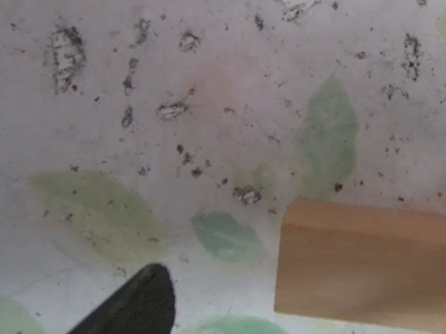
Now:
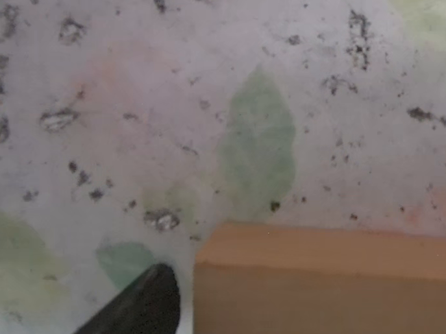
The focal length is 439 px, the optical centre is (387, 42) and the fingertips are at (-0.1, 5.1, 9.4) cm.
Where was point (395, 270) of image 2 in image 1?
[437, 238]
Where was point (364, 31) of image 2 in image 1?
[416, 50]
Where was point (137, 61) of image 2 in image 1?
[238, 66]
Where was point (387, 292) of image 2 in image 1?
[430, 255]
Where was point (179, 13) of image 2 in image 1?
[273, 30]
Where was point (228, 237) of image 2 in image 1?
[303, 208]
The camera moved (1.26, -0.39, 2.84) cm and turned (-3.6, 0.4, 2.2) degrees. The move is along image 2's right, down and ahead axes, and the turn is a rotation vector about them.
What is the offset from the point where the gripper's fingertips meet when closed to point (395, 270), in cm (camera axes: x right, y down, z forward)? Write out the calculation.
In image 1: (437, 238)
Lens distortion: small
Without the rotation = (437, 238) rotated by (3.6, -0.4, -2.2) degrees = (439, 204)
Disparity in y = 204 - 270 = -66 px
Pixels from centre = 204 - 42 = 162 px
Depth = (focal length × move down - pixels from centre × move ahead) / disparity = (439 × (-0.39) - 162 × 2.84) / (-66) = (-171.21 - 460.08) / (-66) = -631.29 / (-66) = 9.6 cm
Right of the camera ≈ 0.2 cm
Down from the camera ≈ 4.7 cm
From the fingertips = (right, down, depth) - fingertips = (0.2, 4.7, 9.6) - (-0.1, 5.1, 9.4) = (0.3, -0.4, 0.2) cm
Between the fingers? yes
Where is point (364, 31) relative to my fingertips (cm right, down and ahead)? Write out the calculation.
In image 1: (416, 50)
Lens distortion: small
Without the rotation = (416, 50) rotated by (3.6, -0.4, -2.2) degrees = (413, 21)
Disparity in x = 413 - 364 = 49 px
Pixels from centre = 413 - 387 = 26 px
Depth = (focal length × move right - pixels from centre × move ahead) / disparity = (439 × 1.26 - 26 × 2.84) / 49 = (553.14 - 73.84) / 49 = 479.3 / 49 = 9.8 cm
Right of the camera = (x - centre x) × depth / focal length = (364 - 387) × 9.8 / 439 = -0.5 cm
Down from the camera = (y - centre y) × depth / focal length = (31 - 42) × 9.8 / 439 = -0.2 cm
From the fingertips = (right, down, depth) - fingertips = (-0.5, -0.2, 9.8) - (-0.1, 5.1, 9.4) = (-0.4, -5.3, 0.4) cm
Between the fingers? no
